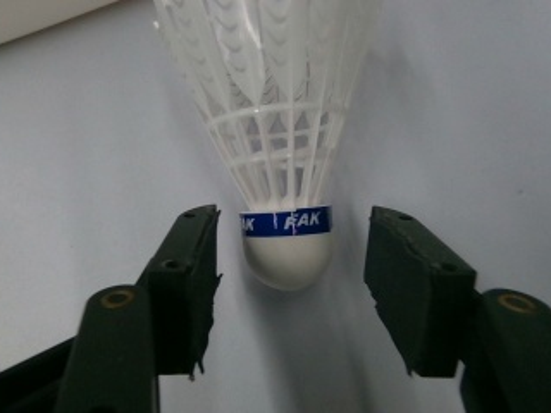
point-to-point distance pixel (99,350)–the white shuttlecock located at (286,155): 53 millimetres
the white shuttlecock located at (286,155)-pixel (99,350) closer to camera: Pixel (99,350)
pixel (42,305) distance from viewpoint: 124 millimetres
